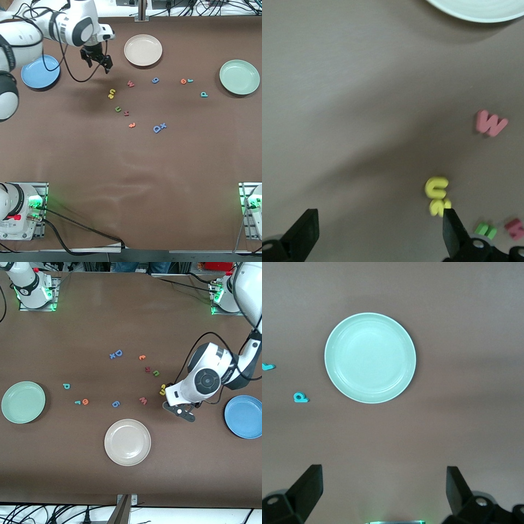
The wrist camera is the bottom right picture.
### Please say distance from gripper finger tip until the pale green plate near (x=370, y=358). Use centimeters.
34.8 cm

